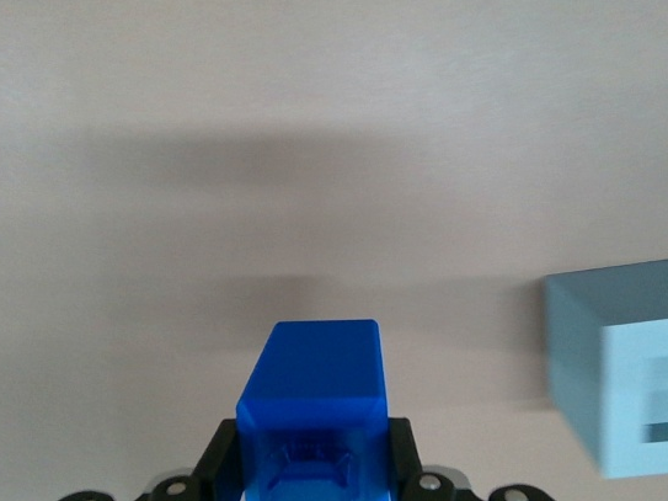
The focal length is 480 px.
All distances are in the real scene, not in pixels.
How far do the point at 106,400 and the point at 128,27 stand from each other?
0.245 meters

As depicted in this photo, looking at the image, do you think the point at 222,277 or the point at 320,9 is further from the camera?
the point at 222,277

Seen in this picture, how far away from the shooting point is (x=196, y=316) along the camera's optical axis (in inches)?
12.47

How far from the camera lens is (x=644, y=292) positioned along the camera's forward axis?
9.95 inches

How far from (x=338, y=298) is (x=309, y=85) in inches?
5.17

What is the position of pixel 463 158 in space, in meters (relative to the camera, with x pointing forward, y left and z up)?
(0.282, -0.077, 0.055)

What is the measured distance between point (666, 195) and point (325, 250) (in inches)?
8.31

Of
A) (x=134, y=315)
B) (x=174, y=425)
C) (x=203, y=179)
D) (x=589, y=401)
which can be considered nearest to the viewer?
(x=589, y=401)

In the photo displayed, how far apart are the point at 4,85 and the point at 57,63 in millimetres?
35

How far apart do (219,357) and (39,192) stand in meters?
0.153

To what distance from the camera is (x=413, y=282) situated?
0.303 metres

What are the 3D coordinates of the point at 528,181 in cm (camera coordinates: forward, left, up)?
(28.3, -11.7, 4.2)

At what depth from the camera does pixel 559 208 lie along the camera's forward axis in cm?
28.6

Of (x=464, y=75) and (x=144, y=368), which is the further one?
(x=144, y=368)

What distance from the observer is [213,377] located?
12.91 inches

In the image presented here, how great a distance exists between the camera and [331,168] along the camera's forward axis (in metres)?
0.287

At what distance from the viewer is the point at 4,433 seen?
348 millimetres

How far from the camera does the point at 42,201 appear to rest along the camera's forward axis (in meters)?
0.301

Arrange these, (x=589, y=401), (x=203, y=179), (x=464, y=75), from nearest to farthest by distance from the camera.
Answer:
(x=589, y=401) → (x=464, y=75) → (x=203, y=179)

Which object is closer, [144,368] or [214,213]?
[214,213]

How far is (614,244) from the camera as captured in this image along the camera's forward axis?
0.955 feet

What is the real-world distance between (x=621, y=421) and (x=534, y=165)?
5.85 inches

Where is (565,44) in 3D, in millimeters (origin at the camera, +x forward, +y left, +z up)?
(263, -129, 115)
